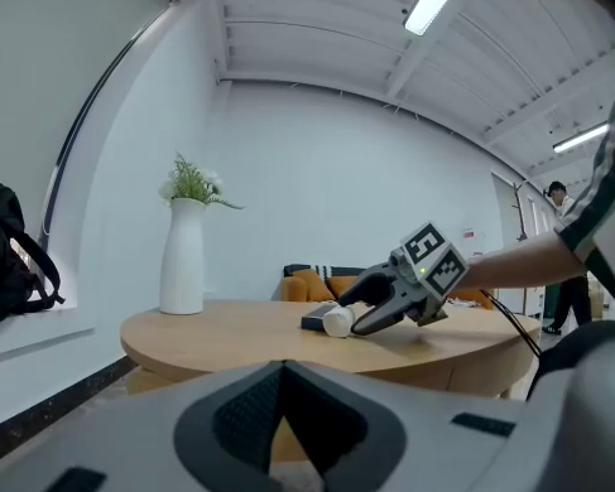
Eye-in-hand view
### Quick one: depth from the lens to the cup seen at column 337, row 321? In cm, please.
26.5 centimeters.

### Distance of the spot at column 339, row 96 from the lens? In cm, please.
206.3 centimeters.

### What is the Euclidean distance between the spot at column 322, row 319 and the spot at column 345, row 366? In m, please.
0.117 meters.

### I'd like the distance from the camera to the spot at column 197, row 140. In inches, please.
55.4 inches.

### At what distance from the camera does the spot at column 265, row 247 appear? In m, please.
1.591 meters.

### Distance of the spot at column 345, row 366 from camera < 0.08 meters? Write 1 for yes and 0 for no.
0

